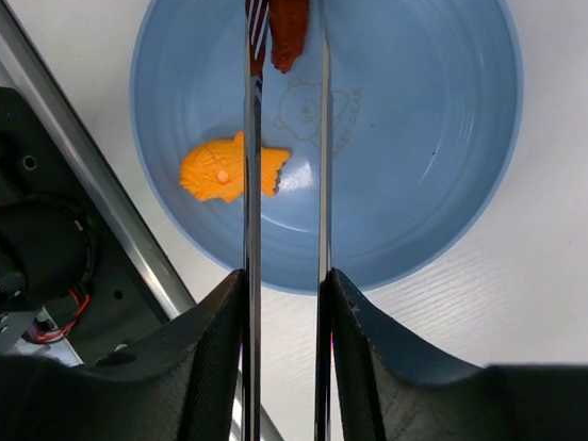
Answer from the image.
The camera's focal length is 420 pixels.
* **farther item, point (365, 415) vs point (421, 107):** point (421, 107)
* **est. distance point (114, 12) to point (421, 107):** 7.2 in
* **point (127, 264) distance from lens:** 10.6 in
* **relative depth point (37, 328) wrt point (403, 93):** 2.6 in
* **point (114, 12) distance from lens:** 9.4 in
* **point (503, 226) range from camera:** 9.1 in
